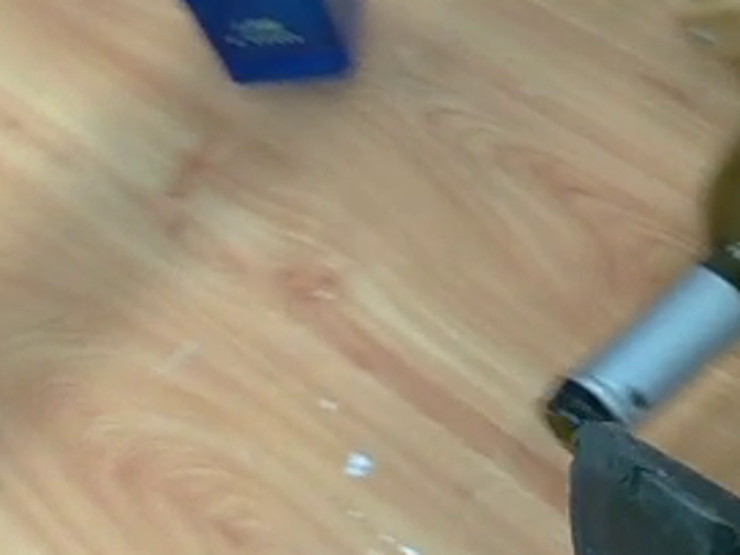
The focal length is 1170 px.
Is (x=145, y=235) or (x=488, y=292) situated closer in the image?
(x=488, y=292)

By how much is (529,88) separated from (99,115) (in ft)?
0.685

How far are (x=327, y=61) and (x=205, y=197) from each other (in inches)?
3.38

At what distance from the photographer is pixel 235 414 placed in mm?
483

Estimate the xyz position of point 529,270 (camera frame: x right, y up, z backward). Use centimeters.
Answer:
(6.5, 0.3, -49.7)

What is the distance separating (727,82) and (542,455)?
0.192m

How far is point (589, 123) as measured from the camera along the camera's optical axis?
529 millimetres

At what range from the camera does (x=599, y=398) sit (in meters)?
0.365

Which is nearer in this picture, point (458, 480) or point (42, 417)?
point (458, 480)

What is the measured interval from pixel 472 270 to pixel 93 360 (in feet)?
0.552

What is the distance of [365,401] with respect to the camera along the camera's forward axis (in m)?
0.478

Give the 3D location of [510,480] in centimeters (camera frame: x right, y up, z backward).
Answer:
(5.3, -7.8, -45.4)

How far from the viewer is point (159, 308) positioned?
514 mm

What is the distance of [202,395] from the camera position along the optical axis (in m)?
0.490

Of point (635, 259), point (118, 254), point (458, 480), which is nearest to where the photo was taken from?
point (458, 480)

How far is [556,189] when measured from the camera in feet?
1.689

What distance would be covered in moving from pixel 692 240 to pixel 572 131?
74 mm

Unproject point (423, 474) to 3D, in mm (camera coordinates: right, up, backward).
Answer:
(20, -77, -459)

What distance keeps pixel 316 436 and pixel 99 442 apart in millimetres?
93

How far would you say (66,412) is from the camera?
0.494 metres

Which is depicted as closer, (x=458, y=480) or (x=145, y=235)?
(x=458, y=480)

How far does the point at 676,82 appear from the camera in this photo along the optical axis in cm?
53.3

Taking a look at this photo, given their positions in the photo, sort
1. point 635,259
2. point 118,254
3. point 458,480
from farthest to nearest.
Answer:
1. point 118,254
2. point 635,259
3. point 458,480
